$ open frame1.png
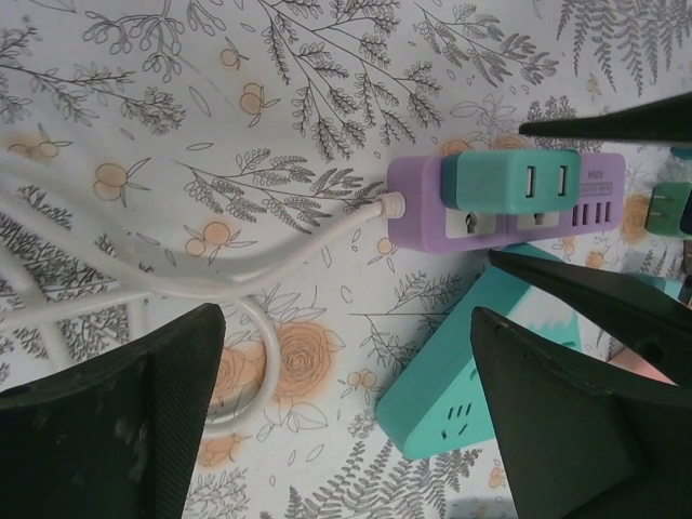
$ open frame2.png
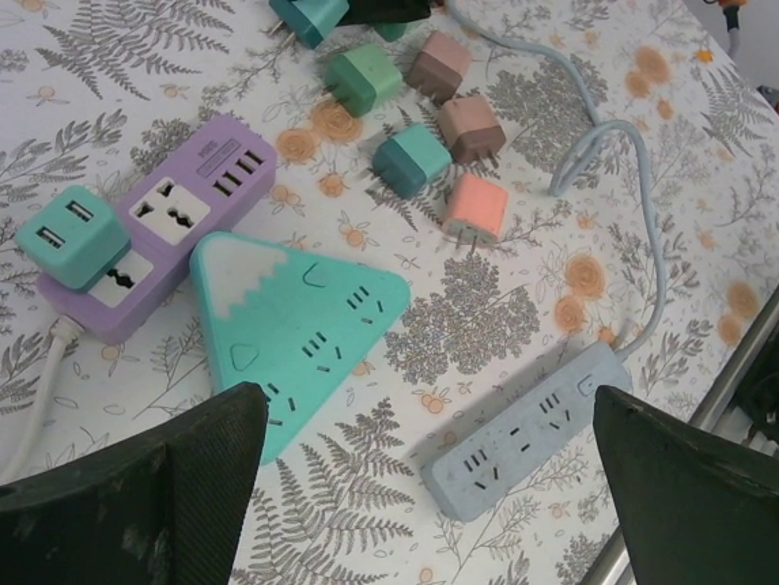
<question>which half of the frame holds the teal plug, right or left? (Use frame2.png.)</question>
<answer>left</answer>
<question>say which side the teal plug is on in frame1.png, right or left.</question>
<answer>right</answer>
